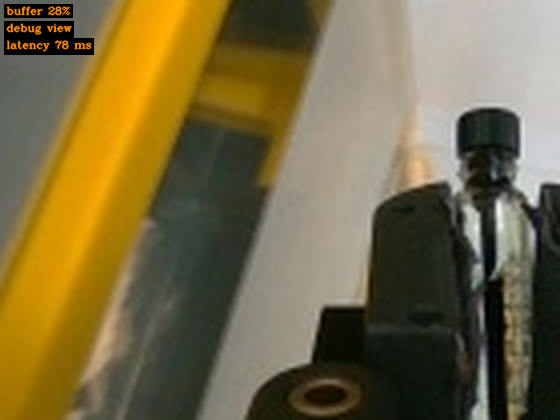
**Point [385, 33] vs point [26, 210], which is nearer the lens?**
point [26, 210]

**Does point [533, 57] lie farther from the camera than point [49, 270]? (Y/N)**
Y

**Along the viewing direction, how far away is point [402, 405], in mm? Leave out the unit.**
78

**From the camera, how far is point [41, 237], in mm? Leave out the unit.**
106

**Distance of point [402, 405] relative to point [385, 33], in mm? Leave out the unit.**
99

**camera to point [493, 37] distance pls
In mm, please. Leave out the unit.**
170

